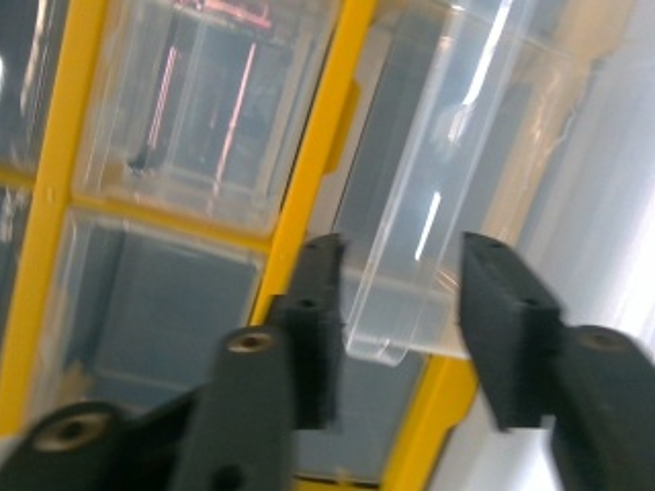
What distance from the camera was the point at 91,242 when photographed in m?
0.189

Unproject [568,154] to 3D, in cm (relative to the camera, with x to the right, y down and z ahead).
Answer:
(11.4, -4.3, 20.3)

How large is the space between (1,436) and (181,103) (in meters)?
0.161

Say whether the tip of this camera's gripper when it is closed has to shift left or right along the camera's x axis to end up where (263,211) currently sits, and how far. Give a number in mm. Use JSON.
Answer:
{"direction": "left", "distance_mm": 46}

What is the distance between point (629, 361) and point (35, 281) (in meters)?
0.205

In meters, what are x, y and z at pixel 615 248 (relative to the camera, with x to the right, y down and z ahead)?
(0.111, 0.001, 0.164)

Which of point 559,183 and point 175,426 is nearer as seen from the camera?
point 175,426

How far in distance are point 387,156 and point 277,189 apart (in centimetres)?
5.2

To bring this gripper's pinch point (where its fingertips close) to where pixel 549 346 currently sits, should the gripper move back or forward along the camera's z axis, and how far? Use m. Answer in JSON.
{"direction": "back", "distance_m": 0.045}

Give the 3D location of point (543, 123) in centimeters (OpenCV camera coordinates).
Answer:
(9.8, -5.5, 19.5)

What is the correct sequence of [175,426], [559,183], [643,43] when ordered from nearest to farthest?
[175,426] → [643,43] → [559,183]

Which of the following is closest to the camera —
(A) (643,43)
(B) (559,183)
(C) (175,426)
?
(C) (175,426)

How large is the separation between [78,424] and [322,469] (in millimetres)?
204

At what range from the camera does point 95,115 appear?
17.8 cm

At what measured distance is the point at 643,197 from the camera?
0.156 meters

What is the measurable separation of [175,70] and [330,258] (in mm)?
129

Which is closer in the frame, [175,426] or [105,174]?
[175,426]

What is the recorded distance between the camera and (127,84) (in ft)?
0.583

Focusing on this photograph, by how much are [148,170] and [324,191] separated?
0.074m

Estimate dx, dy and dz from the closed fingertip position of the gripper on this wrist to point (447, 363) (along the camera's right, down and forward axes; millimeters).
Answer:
(42, 51, 104)

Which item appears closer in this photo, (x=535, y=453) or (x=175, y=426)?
(x=175, y=426)

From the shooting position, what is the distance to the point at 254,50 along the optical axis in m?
0.188

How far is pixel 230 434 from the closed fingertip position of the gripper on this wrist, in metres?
0.066

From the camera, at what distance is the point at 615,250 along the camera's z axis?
16.3 centimetres

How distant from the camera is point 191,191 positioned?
19.7 cm

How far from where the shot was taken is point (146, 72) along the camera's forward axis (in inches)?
7.09

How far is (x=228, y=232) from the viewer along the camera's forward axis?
201 mm
